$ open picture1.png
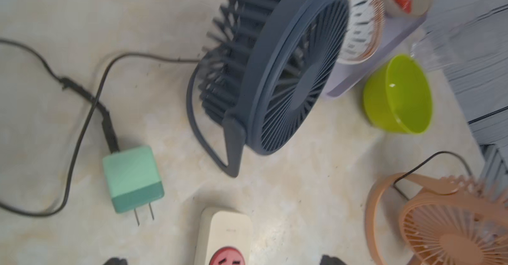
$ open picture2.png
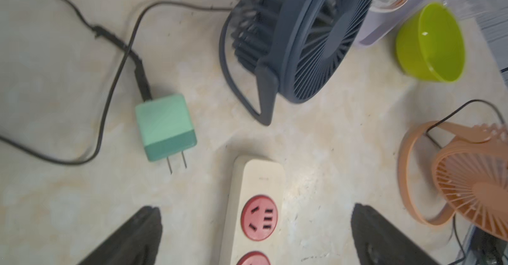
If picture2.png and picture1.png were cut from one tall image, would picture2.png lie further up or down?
down
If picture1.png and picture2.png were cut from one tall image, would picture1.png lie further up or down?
up
